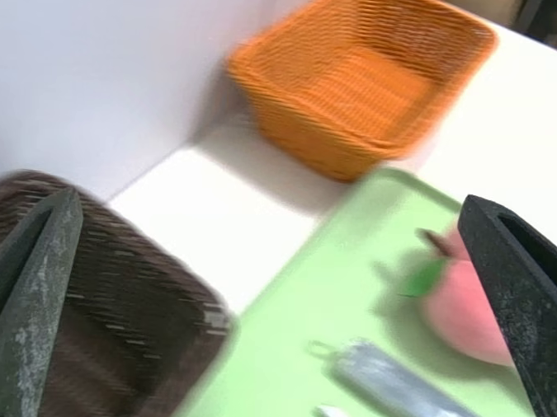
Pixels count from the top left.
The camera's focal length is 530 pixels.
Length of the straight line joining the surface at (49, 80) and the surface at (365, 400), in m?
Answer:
0.327
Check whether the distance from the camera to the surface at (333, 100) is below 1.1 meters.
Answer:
Yes.
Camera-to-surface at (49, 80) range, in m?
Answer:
0.356
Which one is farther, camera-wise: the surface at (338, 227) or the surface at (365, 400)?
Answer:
surface at (338, 227)
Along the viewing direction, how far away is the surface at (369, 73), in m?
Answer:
0.676
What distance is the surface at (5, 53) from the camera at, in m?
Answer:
0.313
